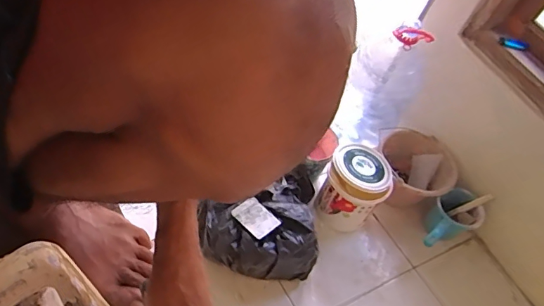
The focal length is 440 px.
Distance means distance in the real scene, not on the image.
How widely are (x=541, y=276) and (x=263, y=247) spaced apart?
838 millimetres

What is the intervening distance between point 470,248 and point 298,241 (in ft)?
2.159

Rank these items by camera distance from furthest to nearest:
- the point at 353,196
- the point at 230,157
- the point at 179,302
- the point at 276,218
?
1. the point at 353,196
2. the point at 276,218
3. the point at 179,302
4. the point at 230,157

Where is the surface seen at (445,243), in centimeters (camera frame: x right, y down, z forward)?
(53.9, 29.0, 144.7)

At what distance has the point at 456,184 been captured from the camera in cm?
145.2

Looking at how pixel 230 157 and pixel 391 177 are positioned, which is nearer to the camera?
pixel 230 157

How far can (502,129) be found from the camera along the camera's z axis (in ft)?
4.320

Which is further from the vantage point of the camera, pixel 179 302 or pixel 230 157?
pixel 179 302

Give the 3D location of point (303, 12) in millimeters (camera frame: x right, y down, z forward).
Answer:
(9, -45, 151)

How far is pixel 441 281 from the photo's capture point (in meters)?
1.464

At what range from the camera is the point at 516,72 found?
127.2 centimetres

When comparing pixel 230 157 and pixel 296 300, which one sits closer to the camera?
pixel 230 157

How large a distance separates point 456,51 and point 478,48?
7.5cm

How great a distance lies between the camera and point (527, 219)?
1.336 meters

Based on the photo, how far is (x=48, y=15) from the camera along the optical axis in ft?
0.669

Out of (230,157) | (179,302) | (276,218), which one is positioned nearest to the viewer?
(230,157)

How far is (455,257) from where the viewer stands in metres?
1.474

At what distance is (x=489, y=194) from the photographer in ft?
4.590

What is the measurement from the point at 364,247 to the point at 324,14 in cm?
130.3

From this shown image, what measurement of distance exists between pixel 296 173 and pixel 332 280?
0.334 meters

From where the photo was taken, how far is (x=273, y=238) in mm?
1106

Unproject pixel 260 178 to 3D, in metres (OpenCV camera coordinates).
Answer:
(-0.005, 0.010, 0.173)

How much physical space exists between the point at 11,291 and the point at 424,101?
1.390 metres
